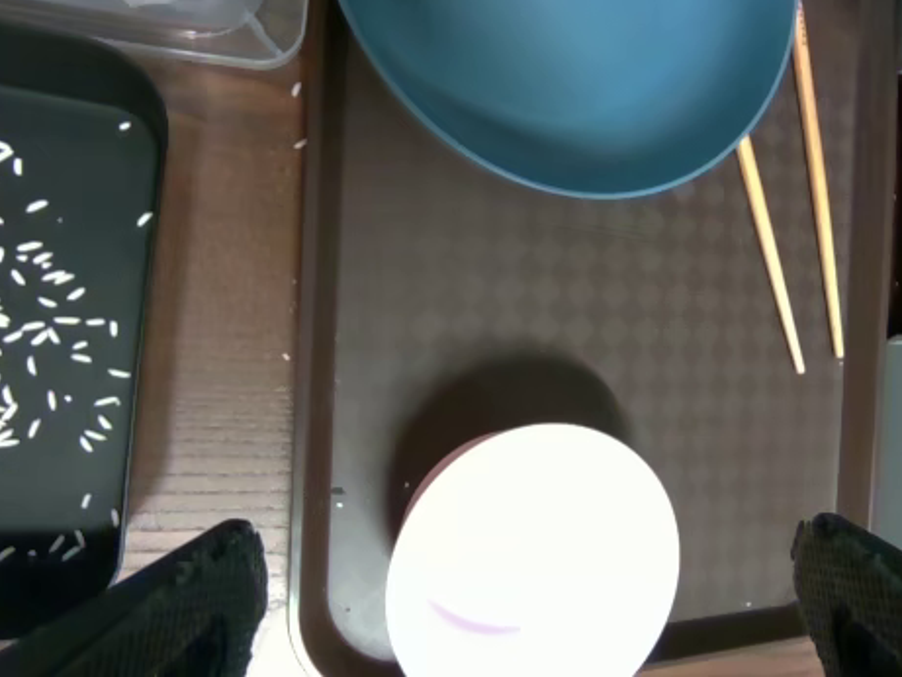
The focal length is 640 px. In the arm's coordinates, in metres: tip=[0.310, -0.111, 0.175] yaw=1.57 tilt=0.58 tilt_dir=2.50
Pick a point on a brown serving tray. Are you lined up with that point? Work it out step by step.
Brown serving tray: at (513, 306)
Spot straight below the gripper: (363, 404)
Offset right in the image ~ 0.065 m
Offset up in the image ~ 0.042 m
Image right, in the arm's axes = (cos(yaw), sin(yaw)) = (cos(1.57), sin(1.57)) = (0.001, 1.000)
Image up, in the arm's axes = (-sin(yaw), cos(yaw)) = (-1.000, 0.001)
Move = offset right * image right + offset up * image up = 0.065 * (0.001, 1.000) + 0.042 * (-1.000, 0.001) = (-0.042, 0.065) m
Target = tip + move = (0.310, -0.111) + (-0.042, 0.065) = (0.268, -0.046) m
Distance to move = sqrt((-0.042)**2 + 0.065**2) = 0.077 m
Lined up (within 0.02 m)? 0.077 >= 0.02, so no
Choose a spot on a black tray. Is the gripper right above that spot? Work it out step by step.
Black tray: at (61, 89)
Spot straight below the gripper: (363, 404)
Offset right in the image ~ -0.107 m
Offset up in the image ~ 0.114 m
Image right, in the arm's axes = (cos(yaw), sin(yaw)) = (cos(1.57), sin(1.57)) = (0.001, 1.000)
Image up, in the arm's axes = (-sin(yaw), cos(yaw)) = (-1.000, 0.001)
Move = offset right * image right + offset up * image up = -0.107 * (0.001, 1.000) + 0.114 * (-1.000, 0.001) = (-0.114, -0.107) m
Target = tip + move = (0.310, -0.111) + (-0.114, -0.107) = (0.196, -0.218) m
Distance to move = sqrt((-0.114)**2 + (-0.107)**2) = 0.156 m
Lined up (within 0.02 m)? 0.156 >= 0.02, so no
